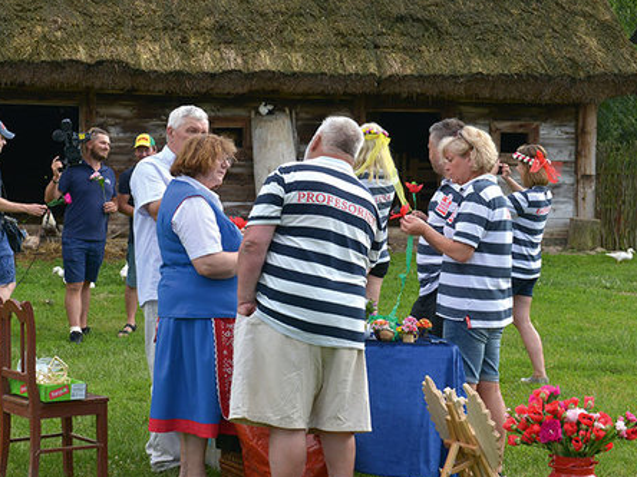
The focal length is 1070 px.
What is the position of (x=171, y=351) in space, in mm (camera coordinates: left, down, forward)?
(635, 490, 4610)

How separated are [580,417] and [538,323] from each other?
598cm

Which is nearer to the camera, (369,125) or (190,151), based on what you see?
(190,151)

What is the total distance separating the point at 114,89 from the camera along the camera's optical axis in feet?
47.8

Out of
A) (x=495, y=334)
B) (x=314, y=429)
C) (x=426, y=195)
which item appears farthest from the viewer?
(x=426, y=195)

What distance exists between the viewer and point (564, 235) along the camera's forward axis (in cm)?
1670

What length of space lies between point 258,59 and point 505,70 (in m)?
3.51

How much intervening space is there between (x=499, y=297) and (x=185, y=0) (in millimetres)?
11006

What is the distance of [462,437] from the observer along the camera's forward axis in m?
4.39

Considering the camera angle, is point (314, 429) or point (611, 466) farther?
point (611, 466)

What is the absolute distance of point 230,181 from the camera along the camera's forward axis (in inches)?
617

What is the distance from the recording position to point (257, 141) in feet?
50.1

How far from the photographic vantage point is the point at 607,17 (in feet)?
55.0

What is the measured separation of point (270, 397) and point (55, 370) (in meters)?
1.14

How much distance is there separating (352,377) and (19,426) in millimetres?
2600

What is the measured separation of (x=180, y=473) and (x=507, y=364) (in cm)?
372

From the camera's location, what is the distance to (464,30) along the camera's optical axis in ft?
51.7

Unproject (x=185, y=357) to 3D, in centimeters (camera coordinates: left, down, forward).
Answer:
(57, 51, 461)

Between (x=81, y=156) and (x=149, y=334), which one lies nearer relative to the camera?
(x=149, y=334)

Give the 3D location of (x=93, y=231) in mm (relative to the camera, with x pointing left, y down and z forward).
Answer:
(1811, -58, 8587)

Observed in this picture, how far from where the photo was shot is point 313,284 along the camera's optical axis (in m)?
4.10

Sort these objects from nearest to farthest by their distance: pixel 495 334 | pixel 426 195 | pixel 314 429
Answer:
1. pixel 314 429
2. pixel 495 334
3. pixel 426 195

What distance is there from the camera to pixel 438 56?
602 inches
